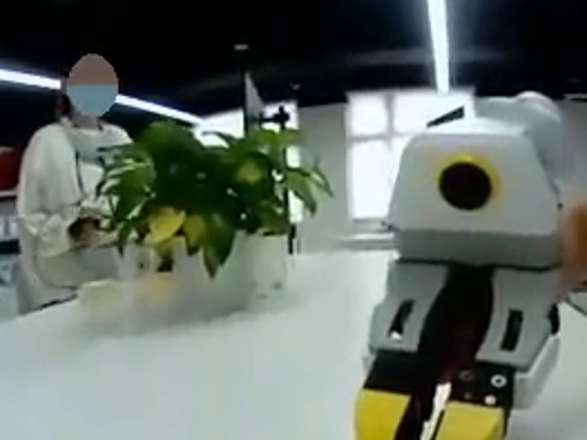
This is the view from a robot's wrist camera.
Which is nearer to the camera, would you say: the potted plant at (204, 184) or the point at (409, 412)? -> The point at (409, 412).
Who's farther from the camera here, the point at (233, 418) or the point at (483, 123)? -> The point at (233, 418).
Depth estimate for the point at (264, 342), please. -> 51.7 cm.
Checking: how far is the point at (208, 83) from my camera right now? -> 556.5 cm.
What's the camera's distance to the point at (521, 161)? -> 18.8 cm.
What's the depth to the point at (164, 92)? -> 559.3 cm.
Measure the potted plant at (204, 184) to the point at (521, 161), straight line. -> 56.4 cm.
